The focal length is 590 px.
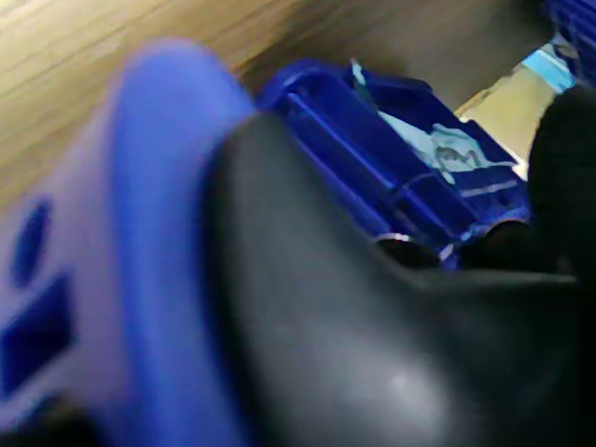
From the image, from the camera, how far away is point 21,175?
0.277m

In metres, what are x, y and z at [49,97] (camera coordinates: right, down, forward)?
(-0.103, -0.053, 0.254)

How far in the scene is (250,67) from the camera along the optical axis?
0.327m

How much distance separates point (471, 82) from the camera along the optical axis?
1.921 ft

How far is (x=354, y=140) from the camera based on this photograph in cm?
31.4

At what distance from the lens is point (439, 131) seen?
0.411 meters

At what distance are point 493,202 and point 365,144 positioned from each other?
3.83 inches

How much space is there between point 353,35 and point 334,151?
119 millimetres

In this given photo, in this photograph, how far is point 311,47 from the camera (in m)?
0.348

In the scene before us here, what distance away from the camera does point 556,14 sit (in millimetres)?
443

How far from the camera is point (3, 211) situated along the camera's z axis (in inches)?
11.32

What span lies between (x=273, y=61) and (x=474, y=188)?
14.2 centimetres

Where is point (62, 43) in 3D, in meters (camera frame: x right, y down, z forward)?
(-0.091, -0.071, 0.238)

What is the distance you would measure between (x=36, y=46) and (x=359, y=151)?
0.501 ft

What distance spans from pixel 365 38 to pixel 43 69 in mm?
211

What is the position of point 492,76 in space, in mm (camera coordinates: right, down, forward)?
(206, -155, 609)

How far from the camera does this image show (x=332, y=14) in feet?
1.114
